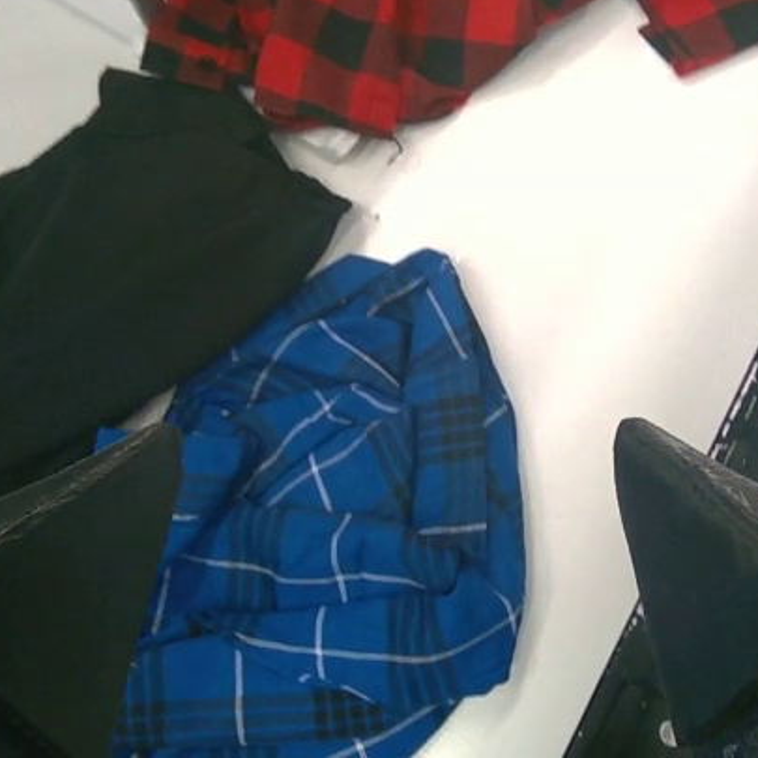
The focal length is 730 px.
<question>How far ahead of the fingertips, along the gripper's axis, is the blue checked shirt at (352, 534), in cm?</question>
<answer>11.1</answer>
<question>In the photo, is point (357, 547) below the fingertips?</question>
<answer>yes</answer>
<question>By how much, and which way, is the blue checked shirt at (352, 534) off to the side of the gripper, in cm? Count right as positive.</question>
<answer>-4.0</answer>
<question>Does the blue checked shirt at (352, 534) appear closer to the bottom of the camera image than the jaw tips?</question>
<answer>yes</answer>
